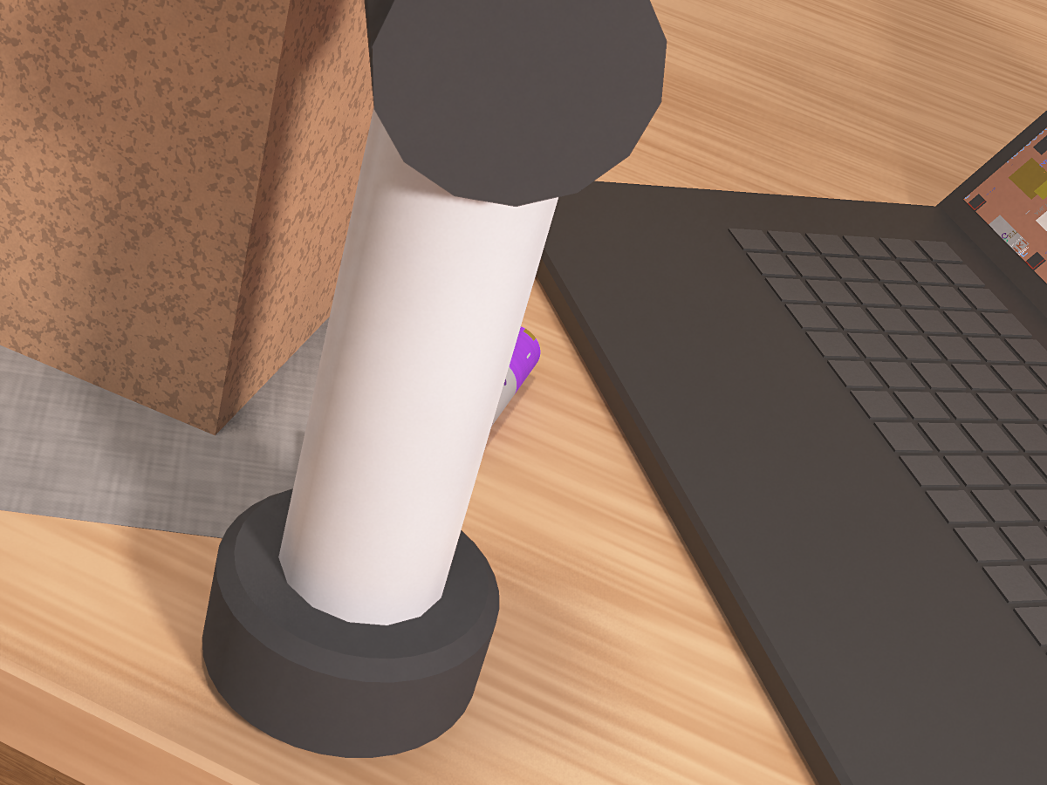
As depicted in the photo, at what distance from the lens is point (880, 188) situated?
773 millimetres

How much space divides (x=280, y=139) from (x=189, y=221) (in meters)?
0.037

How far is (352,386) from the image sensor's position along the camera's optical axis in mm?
354

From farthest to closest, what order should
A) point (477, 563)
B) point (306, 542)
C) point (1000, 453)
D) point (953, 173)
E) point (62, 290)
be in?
point (953, 173), point (1000, 453), point (62, 290), point (477, 563), point (306, 542)

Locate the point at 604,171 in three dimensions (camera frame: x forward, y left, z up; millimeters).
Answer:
(312, -16, 44)

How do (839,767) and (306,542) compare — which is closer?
(306,542)

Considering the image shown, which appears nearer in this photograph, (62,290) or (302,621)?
(302,621)

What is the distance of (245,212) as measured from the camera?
17.59 inches

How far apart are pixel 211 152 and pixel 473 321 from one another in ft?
0.445

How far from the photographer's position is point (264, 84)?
425 mm

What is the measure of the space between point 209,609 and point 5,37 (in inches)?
6.82

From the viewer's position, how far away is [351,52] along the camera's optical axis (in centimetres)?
47.3

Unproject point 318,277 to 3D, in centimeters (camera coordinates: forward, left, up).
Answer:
(52.9, 6.9, 3.8)

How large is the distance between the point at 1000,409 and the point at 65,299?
34.2 cm

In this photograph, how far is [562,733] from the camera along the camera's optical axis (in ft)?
1.390

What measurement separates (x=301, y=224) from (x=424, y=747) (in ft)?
0.563

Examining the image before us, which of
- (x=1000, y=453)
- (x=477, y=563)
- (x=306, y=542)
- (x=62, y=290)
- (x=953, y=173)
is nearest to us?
(x=306, y=542)

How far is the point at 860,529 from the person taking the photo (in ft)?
1.686

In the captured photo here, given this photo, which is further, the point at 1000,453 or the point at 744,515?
the point at 1000,453

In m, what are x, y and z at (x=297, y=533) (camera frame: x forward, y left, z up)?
(0.385, 0.055, -0.034)

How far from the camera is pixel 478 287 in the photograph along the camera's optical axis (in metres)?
0.335

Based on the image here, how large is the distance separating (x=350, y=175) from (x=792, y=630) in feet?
0.667

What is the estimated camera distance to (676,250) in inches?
25.23
